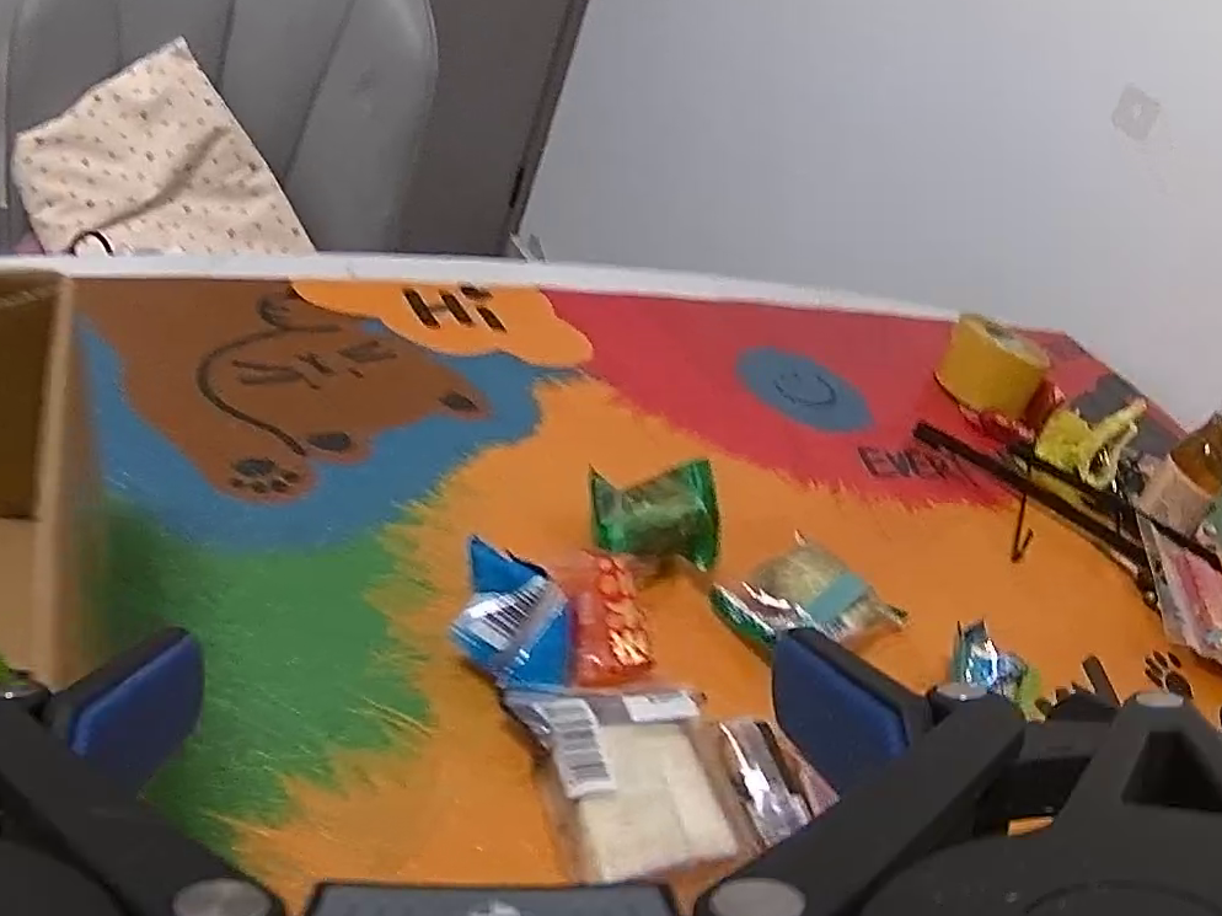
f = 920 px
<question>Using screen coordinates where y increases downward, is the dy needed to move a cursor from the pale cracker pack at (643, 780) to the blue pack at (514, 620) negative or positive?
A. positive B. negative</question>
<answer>B</answer>
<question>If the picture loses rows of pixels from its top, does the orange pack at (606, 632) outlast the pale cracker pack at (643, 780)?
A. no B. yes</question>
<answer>A</answer>
